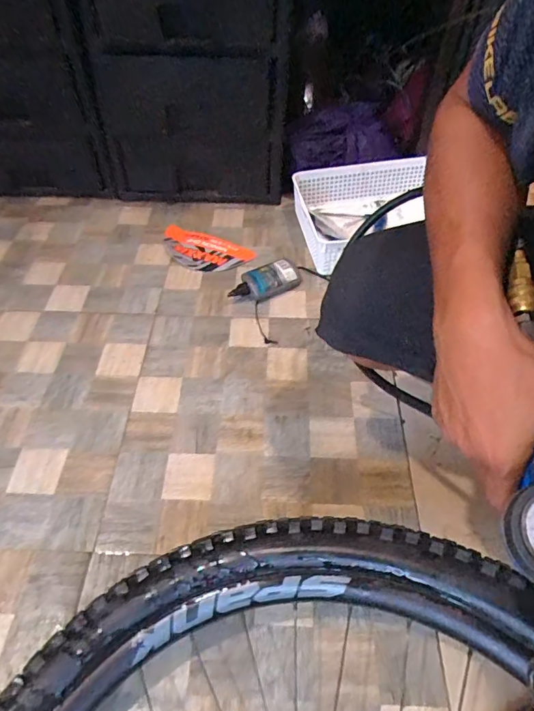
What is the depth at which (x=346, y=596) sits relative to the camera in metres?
0.440

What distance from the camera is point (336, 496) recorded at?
59.8 centimetres

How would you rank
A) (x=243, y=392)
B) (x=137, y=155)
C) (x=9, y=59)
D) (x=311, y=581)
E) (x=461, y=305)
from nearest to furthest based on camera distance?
(x=461, y=305) → (x=311, y=581) → (x=243, y=392) → (x=9, y=59) → (x=137, y=155)

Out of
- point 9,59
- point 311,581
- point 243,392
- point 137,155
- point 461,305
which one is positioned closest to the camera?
point 461,305

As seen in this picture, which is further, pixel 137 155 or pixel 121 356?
pixel 137 155

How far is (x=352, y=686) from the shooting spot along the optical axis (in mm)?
470

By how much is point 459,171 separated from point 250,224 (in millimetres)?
657

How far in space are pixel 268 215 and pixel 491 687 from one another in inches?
33.30

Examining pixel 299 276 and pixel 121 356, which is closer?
pixel 121 356

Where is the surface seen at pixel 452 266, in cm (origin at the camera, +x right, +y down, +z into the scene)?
(14.0, -6.7, 34.5)

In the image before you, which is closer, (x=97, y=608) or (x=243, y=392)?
(x=97, y=608)

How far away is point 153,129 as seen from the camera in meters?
0.996

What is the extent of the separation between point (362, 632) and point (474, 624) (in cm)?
14.6

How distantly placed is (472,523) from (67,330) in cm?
68.1

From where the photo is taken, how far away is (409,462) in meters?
0.629

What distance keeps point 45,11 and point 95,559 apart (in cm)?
79.8

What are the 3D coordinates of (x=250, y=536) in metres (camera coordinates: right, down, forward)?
(-0.016, 0.184, 0.464)

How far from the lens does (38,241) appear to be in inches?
36.68

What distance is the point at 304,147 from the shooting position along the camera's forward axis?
0.937 metres

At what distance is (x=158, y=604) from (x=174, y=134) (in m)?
0.930

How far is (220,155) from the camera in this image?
1003 mm

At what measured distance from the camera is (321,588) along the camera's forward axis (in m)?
0.443

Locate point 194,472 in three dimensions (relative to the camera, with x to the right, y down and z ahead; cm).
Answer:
(-9.8, 15.8, 61.8)
